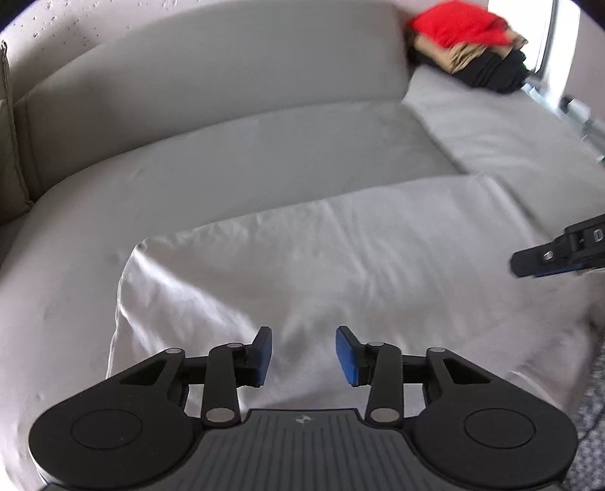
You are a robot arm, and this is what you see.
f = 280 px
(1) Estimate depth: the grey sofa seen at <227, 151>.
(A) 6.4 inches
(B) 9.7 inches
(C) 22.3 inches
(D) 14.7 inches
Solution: D
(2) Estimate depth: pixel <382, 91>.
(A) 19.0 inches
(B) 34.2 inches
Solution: A
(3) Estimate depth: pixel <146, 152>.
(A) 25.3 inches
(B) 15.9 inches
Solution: B
